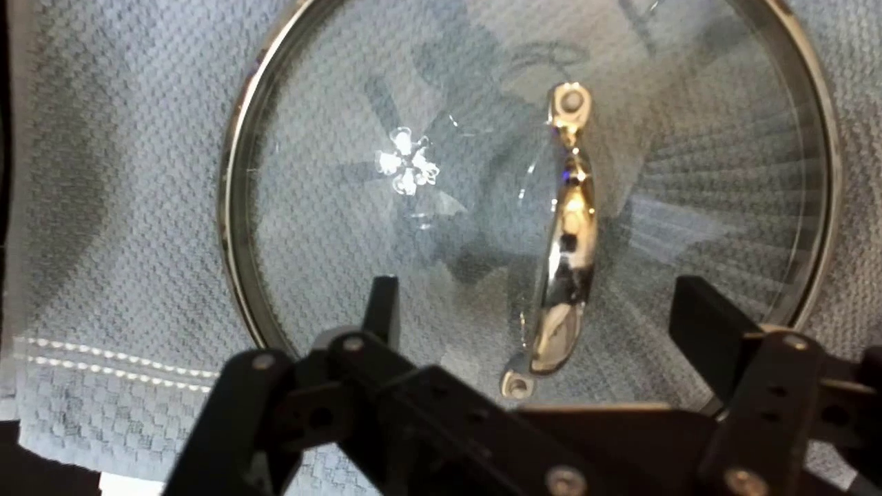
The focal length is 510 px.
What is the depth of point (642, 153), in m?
0.212
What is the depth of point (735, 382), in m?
0.128
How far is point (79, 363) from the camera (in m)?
0.231
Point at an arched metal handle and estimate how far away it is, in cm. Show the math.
Pixel: (568, 271)
Edge pixels: (553, 372), (581, 85)
Apparent size = √((581 − 553)² + (372 − 85)²) = 288 px
Physical size ≈ 10.0 cm
Distance from the camera = focal length × physical size ÷ apparent size = 510 × 10.0 ÷ 288 = 17.7 cm
